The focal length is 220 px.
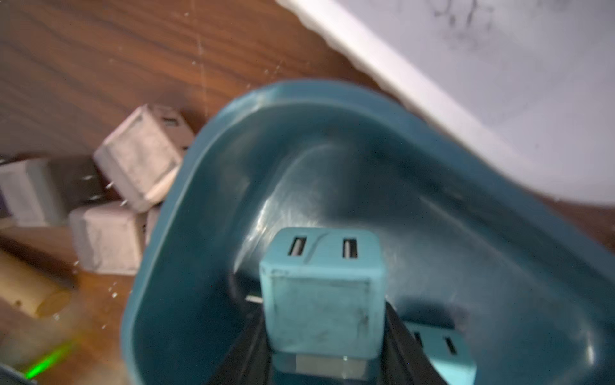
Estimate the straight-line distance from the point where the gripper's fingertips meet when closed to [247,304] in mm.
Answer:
79

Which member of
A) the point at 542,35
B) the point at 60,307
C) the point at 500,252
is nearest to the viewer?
the point at 542,35

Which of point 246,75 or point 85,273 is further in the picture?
point 85,273

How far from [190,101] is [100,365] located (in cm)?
24.9

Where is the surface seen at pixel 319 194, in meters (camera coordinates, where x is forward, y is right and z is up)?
(0.130, 0.005, -0.001)

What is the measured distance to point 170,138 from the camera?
112mm

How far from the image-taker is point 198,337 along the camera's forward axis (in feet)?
0.39

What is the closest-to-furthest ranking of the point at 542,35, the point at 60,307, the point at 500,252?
the point at 542,35 < the point at 500,252 < the point at 60,307

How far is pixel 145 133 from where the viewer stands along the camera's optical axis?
112 millimetres

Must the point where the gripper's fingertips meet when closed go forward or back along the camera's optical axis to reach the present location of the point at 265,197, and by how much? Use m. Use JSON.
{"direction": "forward", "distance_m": 0.039}

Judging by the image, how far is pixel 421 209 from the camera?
0.12 metres

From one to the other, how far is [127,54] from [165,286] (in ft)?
0.44

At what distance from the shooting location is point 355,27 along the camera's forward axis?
105mm

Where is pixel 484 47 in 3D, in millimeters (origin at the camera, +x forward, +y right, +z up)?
(99, 79, 63)

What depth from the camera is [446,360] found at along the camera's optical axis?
0.373ft

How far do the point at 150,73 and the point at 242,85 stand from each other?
0.06m

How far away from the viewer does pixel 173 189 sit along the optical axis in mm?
73

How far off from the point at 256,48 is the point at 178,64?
4.9 cm

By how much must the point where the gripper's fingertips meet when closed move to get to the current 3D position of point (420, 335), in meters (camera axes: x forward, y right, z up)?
(0.033, 0.059, -0.028)

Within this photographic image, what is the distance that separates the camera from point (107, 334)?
0.19m

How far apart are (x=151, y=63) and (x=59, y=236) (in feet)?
0.52

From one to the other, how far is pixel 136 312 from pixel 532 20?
202 mm

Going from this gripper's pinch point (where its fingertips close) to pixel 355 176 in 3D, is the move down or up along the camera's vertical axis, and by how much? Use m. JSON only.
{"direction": "up", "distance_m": 0.060}

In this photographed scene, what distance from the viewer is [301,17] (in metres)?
0.11

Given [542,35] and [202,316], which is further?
[202,316]

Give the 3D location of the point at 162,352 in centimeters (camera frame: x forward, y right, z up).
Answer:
(10.1, -7.0, -6.9)
